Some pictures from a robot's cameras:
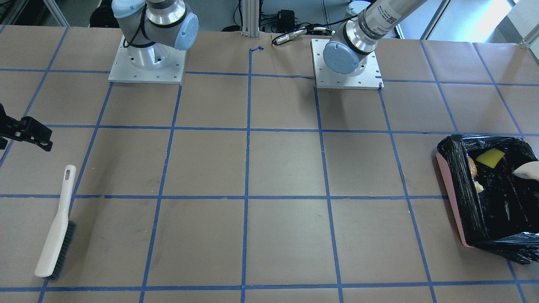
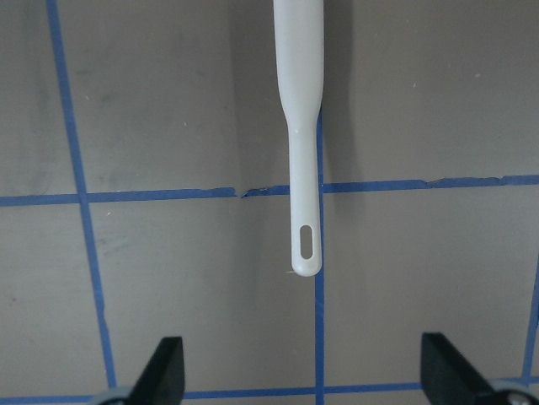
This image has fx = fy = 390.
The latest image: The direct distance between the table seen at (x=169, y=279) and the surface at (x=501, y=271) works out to 35.7 centimeters.
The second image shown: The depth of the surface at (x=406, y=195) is 39.6 centimeters.
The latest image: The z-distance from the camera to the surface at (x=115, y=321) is 42.9 centimeters.
